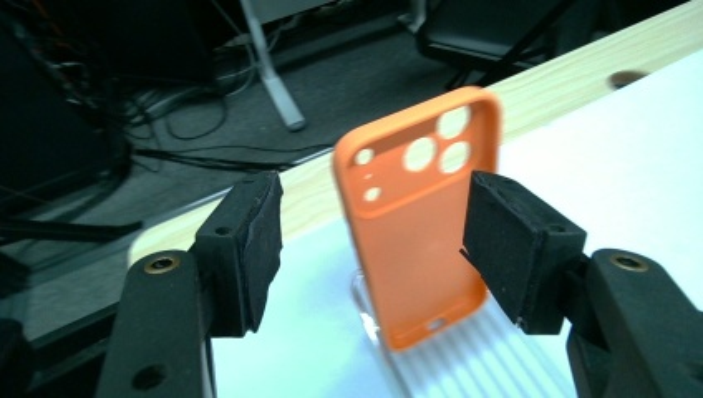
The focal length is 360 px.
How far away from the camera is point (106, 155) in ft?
4.070

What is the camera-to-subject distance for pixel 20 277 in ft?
3.746

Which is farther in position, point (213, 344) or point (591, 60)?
point (591, 60)

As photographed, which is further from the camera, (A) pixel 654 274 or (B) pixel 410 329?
(B) pixel 410 329

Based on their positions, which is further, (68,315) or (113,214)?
(113,214)

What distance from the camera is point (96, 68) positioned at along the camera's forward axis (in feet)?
4.729

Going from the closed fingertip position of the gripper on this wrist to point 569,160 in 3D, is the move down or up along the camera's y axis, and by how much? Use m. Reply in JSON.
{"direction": "up", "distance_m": 0.036}

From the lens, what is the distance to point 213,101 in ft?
5.130

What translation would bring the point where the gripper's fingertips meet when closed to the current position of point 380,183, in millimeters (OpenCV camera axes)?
(3, -9, 45)

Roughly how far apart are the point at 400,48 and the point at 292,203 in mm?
1523

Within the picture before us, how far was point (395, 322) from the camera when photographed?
218 millimetres

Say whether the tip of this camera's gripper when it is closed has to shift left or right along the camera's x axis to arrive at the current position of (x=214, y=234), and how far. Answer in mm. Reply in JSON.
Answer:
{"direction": "left", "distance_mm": 38}

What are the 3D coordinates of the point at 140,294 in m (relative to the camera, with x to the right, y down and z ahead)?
(-0.038, 0.017, 0.064)

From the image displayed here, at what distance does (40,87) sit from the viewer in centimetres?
102.1

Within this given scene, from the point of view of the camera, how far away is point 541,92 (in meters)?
0.404

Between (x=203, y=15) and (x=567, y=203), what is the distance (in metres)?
1.683

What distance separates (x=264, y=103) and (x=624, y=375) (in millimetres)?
1573

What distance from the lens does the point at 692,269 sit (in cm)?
24.0

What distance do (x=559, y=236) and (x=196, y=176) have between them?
54.11 inches

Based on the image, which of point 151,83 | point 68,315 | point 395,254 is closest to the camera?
point 395,254

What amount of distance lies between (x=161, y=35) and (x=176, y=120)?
0.327 meters

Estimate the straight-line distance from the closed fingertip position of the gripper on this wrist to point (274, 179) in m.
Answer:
0.034

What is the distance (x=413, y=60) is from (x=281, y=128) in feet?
2.212

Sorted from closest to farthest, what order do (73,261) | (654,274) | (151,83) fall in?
1. (654,274)
2. (73,261)
3. (151,83)

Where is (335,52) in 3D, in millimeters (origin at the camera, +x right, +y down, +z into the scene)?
(-73, -699, 1708)

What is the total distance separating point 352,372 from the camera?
0.224 m

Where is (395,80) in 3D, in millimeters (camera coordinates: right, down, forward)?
(187, -501, 1516)
